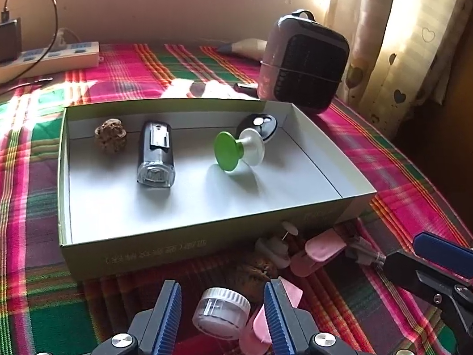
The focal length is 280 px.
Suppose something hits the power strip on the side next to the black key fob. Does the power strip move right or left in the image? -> left
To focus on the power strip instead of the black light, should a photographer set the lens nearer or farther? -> farther
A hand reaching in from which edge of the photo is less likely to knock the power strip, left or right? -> right
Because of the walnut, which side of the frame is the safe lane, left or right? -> right
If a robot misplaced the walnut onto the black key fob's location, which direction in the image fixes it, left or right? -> left
